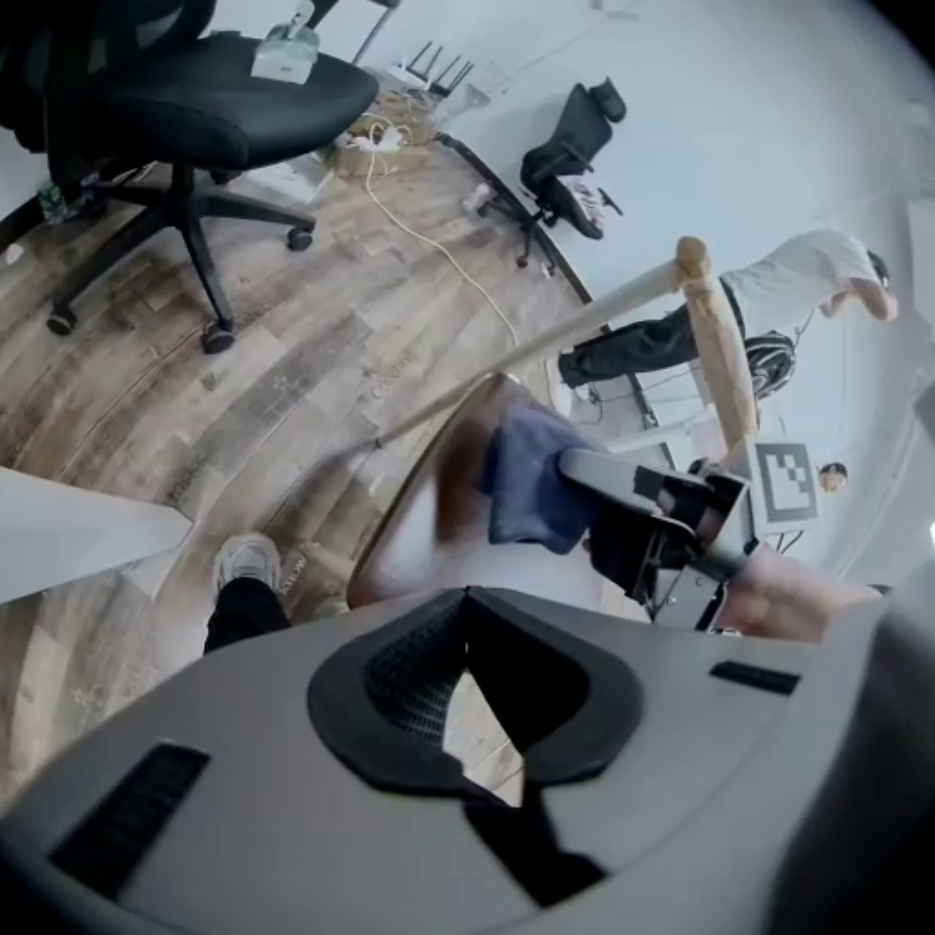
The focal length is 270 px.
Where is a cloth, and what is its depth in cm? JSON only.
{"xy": [537, 504], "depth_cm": 20.6}
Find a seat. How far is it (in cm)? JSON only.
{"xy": [428, 543], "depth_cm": 23.1}
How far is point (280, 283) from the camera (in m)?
0.55
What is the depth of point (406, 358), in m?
0.77
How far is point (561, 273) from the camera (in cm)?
185.7
